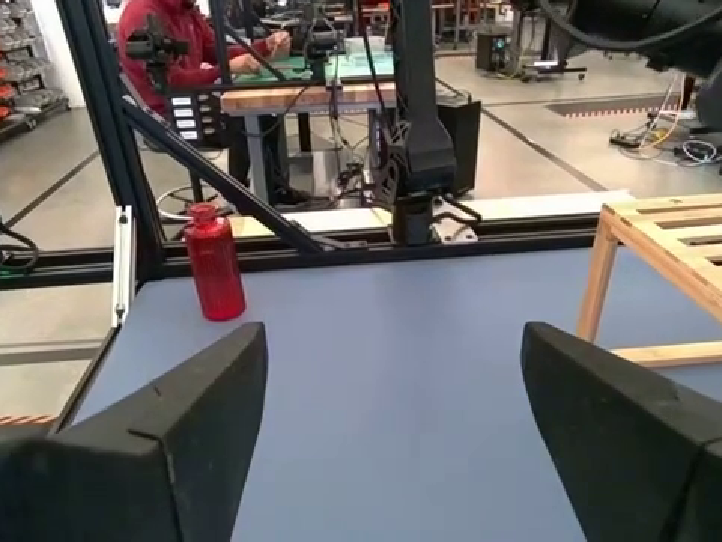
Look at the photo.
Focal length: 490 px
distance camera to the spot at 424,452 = 0.40 metres
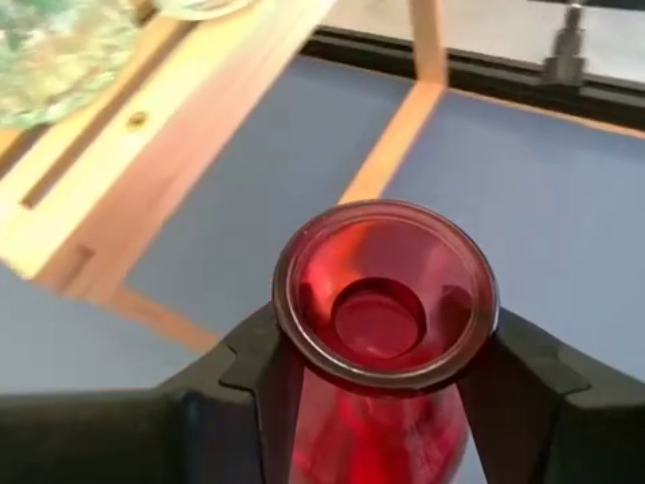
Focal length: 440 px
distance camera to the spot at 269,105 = 0.37 metres
